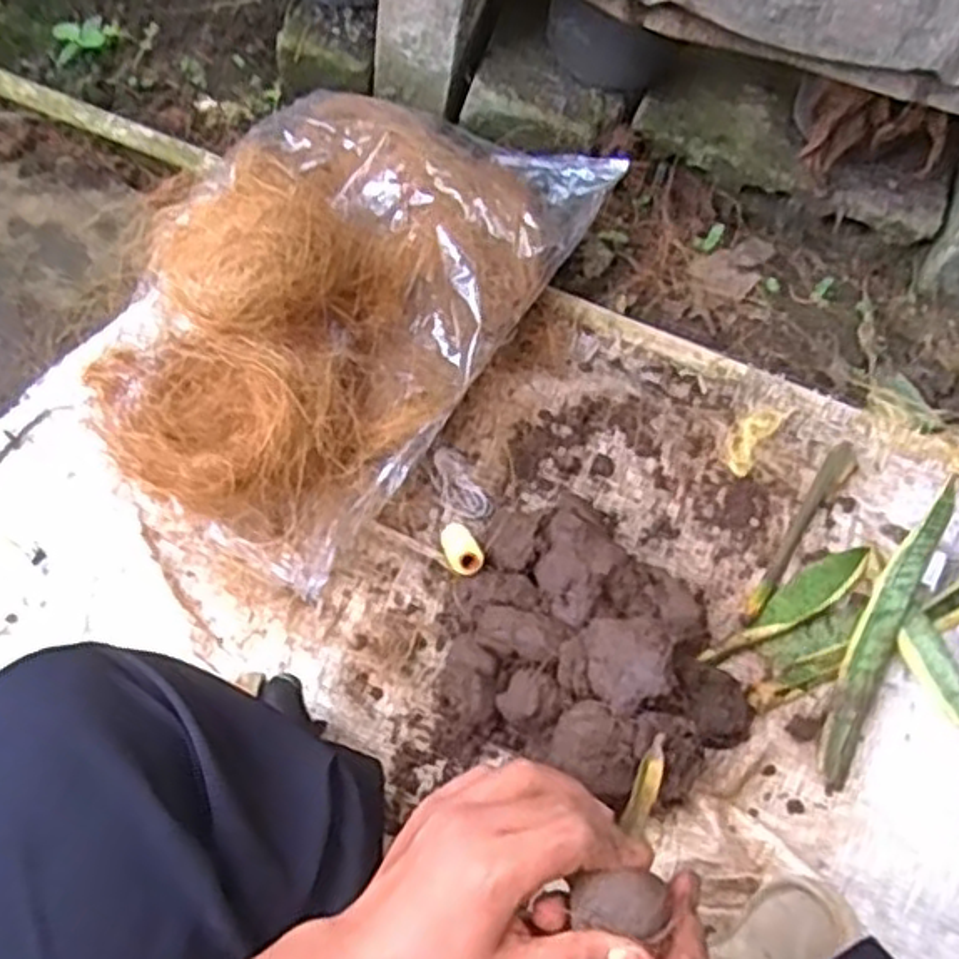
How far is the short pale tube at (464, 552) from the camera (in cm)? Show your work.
Opposite edges: (445, 525), (475, 574)
Physical size ≈ 4.4 cm
Size in the image = √((475 − 445)² + (574 − 525)²) = 57 px
Focal length ≈ 950 px
Distance = focal length × physical size / size in the image = 950 × 4.4 / 57 = 73.3 cm
